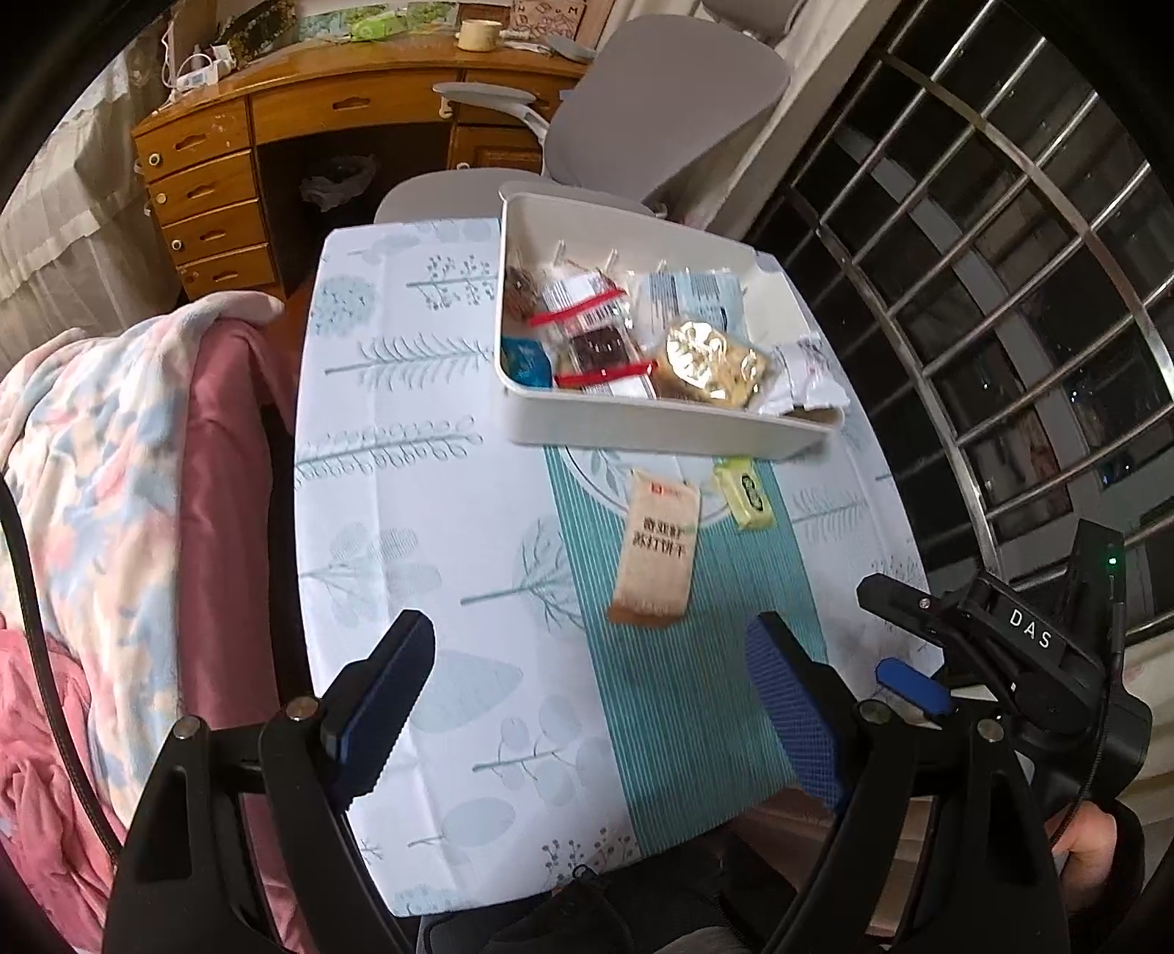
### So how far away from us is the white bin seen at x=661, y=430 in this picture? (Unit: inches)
Close to 13.5in.

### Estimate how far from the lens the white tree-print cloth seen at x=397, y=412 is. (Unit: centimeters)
Looks like 33.8cm.

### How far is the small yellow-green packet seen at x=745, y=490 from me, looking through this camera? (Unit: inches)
About 15.1in from the camera.

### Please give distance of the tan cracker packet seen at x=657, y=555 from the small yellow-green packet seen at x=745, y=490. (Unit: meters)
~0.111m

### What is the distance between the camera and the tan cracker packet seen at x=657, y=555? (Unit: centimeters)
Depth: 33.9cm.

